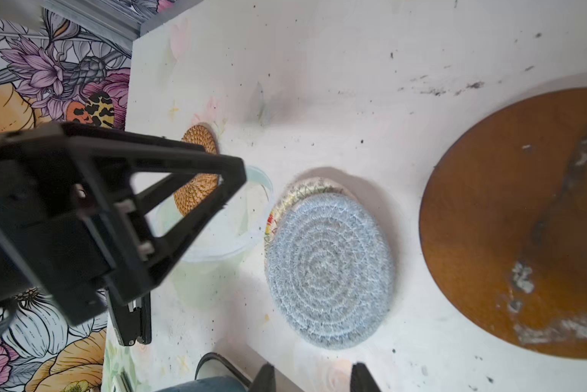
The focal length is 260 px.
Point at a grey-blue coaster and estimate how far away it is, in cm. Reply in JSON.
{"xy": [330, 268], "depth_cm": 18.2}
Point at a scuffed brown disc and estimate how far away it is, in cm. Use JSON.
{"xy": [553, 195], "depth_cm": 11.3}
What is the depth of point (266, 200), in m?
0.242
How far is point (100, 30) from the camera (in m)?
0.478
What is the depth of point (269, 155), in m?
0.241
